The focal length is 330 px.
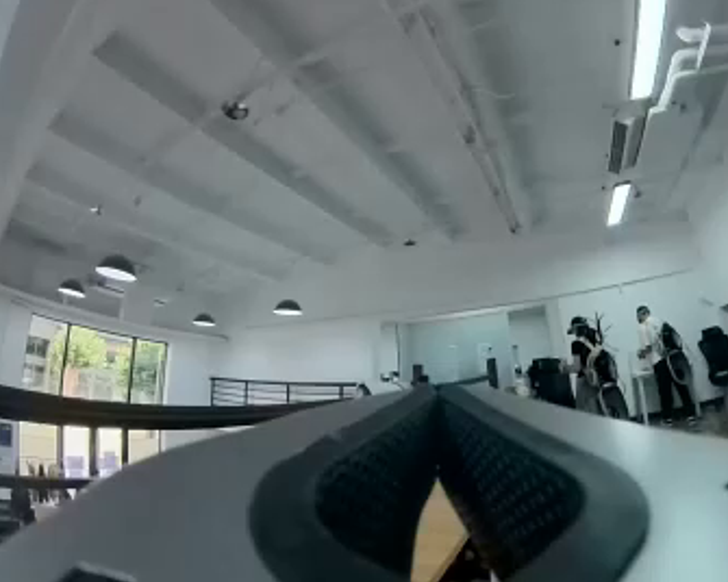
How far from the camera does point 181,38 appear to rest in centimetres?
213.9

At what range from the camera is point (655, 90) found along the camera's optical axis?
149.4 cm

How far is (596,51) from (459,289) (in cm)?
432.4

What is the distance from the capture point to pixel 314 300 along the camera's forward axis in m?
6.975

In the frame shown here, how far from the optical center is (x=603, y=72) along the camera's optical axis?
1912 millimetres

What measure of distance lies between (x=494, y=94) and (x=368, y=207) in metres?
2.909

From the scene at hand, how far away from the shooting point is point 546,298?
15.894 feet

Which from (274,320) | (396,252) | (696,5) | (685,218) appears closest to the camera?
(696,5)

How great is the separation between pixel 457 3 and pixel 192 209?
4749mm

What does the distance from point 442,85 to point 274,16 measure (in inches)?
57.16

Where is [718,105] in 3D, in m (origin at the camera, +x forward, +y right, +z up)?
(1.722, 3.459, 1.688)

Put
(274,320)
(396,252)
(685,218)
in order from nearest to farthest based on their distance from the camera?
(685,218)
(396,252)
(274,320)

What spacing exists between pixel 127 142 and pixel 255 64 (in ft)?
7.433

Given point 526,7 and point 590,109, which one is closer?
point 526,7

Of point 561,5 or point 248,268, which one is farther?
point 248,268

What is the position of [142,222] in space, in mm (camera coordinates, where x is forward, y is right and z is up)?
(5156, -3812, 1008)

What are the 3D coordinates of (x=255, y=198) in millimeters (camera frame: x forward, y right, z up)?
(4803, -1671, 1341)

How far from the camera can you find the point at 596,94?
7.085ft

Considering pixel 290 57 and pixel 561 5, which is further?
pixel 290 57

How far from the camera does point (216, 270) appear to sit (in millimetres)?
6979

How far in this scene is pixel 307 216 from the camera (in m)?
5.325

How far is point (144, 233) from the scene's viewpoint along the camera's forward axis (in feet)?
17.040

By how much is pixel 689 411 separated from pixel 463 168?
14.328ft
